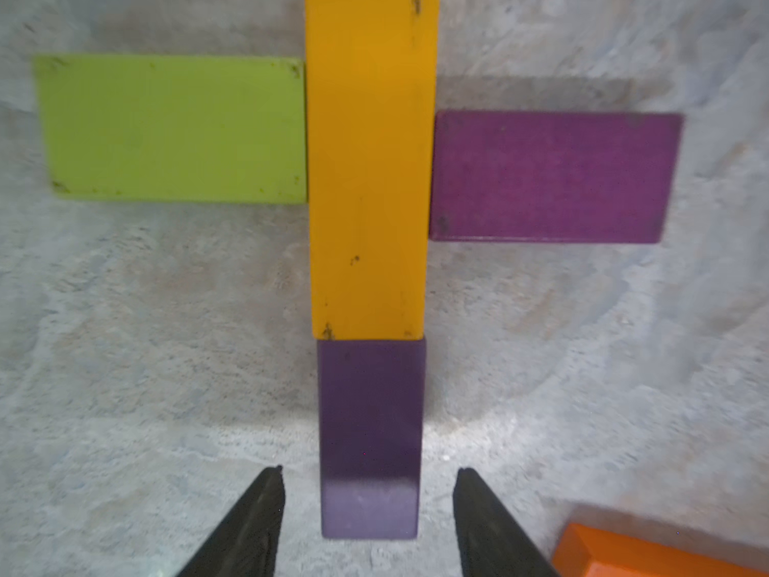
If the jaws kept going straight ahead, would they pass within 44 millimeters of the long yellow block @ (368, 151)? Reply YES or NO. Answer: NO.
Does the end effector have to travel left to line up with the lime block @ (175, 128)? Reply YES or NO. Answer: YES.
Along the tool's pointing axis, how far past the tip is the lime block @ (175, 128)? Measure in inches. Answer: Around 1 inch forward.
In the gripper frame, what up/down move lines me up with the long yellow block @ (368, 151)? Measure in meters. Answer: The gripper's vertical error to the long yellow block @ (368, 151), expressed in its own frame, is 0.08 meters up.
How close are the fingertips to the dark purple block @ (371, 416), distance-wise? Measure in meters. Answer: The dark purple block @ (371, 416) is 0.02 meters away.
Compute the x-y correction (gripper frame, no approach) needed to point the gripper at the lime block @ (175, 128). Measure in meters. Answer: In gripper coordinates, pointing the fingers straight at the lime block @ (175, 128) calls for a shift of 0.04 meters left and 0.08 meters up.
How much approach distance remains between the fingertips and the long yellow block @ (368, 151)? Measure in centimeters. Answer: Looks like 2 centimeters.
